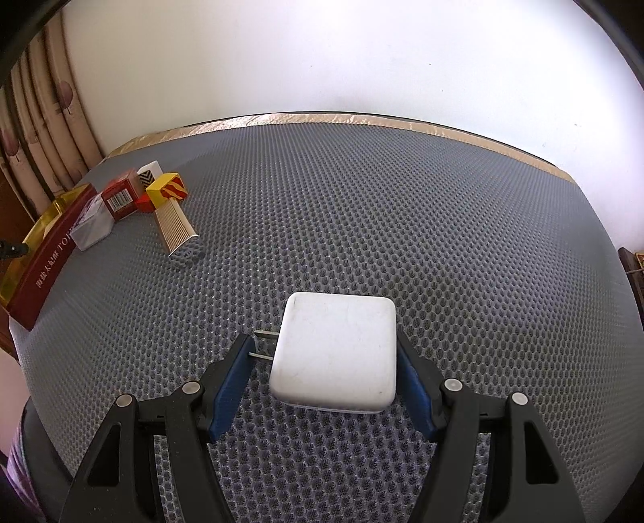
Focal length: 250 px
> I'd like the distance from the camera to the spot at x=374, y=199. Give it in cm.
Approx. 19 centimeters
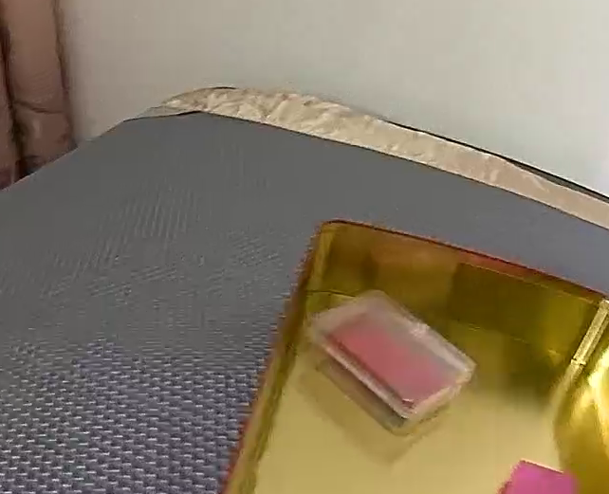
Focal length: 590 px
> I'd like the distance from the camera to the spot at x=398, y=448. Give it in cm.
Approx. 25 centimeters
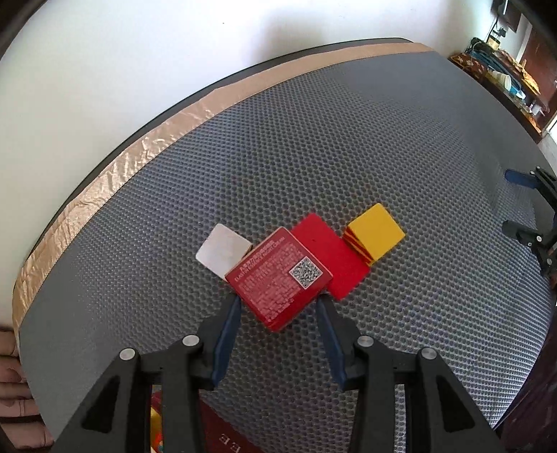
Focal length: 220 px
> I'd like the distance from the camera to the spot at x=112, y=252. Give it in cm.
Approx. 21 centimeters
